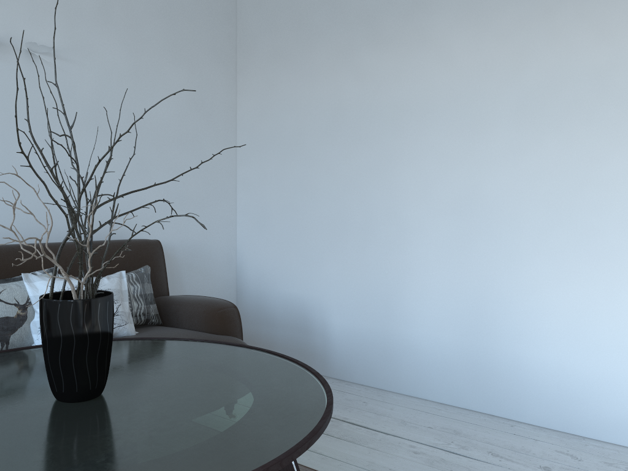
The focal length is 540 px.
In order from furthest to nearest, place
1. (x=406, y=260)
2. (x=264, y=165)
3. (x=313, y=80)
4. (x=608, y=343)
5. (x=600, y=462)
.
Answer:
1. (x=264, y=165)
2. (x=313, y=80)
3. (x=406, y=260)
4. (x=608, y=343)
5. (x=600, y=462)

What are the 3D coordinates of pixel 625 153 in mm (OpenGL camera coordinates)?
(1305, 387, -2276)

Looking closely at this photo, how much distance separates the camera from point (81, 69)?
8.98 feet

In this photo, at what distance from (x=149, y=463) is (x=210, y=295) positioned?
2.47m

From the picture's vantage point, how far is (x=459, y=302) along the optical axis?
2.74 m

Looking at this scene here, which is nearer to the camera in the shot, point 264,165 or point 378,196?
point 378,196

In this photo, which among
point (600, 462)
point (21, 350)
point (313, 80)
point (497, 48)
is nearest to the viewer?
point (21, 350)

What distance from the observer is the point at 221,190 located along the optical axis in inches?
139

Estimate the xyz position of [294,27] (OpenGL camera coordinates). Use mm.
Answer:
(-117, 1317, -3291)

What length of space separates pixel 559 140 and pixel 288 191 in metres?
1.58

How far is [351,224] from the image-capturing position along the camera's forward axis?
3109mm

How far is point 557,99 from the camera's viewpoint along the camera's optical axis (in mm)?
2424

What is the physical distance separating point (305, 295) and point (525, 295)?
1.31 meters

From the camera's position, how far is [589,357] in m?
2.40

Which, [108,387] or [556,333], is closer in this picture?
[108,387]

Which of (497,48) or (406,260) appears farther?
(406,260)

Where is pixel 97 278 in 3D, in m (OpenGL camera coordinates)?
(-0.56, -0.08, -1.41)

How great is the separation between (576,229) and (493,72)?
834mm

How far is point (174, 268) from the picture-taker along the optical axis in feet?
10.7

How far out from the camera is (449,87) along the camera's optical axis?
2.72 metres

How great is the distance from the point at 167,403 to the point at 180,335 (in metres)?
0.97

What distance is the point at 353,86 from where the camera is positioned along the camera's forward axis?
3061 millimetres

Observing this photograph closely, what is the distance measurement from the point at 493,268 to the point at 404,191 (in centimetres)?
62
